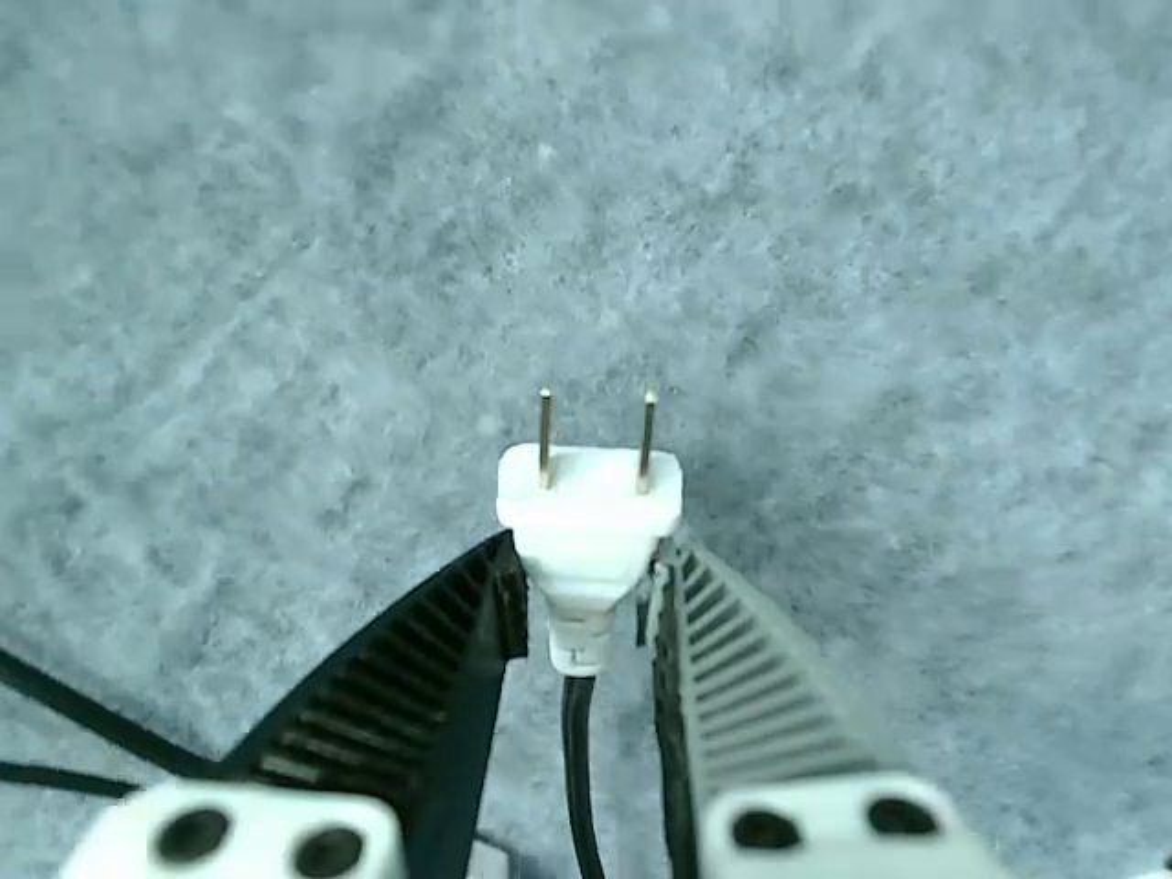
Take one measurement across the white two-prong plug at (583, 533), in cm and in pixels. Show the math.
Physical size ≈ 2.2 cm
Endpoints: (513, 532), (666, 535)
Size in pixels = √((666 - 513)² + (535 - 532)²) = 153 px
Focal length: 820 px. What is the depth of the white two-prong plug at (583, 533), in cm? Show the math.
Depth = focal length · physical size / size in pixels = 820 · 2.2 / 153 = 11.8 cm
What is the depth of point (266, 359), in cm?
14.5
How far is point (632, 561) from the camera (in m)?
0.12
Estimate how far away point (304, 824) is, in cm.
7.3
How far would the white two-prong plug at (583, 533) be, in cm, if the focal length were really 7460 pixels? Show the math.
Depth = focal length · physical size / size in pixels = 7460 · 2.2 / 153 = 107.3 cm
